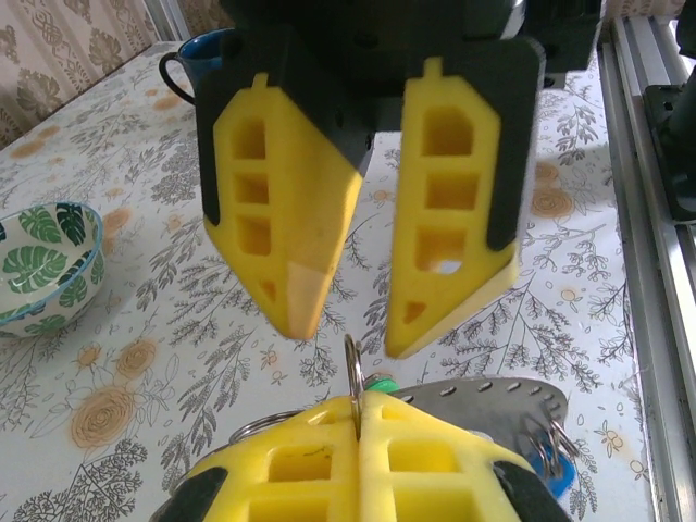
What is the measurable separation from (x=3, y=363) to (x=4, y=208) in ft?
0.739

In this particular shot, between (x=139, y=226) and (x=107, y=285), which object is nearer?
(x=107, y=285)

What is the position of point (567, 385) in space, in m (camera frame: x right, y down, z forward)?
(0.124, 0.071, 0.242)

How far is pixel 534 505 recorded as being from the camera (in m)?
0.055

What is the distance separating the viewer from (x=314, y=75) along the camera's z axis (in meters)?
0.112

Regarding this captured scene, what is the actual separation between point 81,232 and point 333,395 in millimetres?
249

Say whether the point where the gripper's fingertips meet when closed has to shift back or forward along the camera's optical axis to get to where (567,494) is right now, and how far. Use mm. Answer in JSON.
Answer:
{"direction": "forward", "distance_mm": 112}

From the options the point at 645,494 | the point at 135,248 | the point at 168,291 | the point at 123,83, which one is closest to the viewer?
the point at 645,494

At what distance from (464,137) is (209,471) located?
78mm

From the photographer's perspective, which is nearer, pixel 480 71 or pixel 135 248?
pixel 480 71

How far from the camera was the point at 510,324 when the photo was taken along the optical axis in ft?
0.899

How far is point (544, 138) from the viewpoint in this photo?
1.334 ft

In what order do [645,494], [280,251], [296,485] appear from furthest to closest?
[645,494] → [280,251] → [296,485]

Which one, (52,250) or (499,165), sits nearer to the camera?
(499,165)

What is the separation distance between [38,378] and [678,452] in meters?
0.393

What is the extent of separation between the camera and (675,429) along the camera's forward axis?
0.723 feet

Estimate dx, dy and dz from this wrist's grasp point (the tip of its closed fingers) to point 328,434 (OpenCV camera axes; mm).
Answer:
(-6, -4, -20)

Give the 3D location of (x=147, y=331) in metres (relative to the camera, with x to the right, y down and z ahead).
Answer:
(-0.150, 0.051, 0.309)

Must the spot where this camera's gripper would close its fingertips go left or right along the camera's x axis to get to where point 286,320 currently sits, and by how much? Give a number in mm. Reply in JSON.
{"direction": "left", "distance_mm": 18}

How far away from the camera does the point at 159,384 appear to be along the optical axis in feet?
0.910

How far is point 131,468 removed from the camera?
242 millimetres

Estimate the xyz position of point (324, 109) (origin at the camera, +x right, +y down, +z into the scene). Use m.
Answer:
(-0.008, -0.043, 0.119)

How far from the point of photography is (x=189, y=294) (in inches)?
12.94

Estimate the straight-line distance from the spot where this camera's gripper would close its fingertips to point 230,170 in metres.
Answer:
0.067

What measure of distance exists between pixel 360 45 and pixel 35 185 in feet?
1.670

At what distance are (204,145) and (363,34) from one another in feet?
0.160

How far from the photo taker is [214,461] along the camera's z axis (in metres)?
0.067
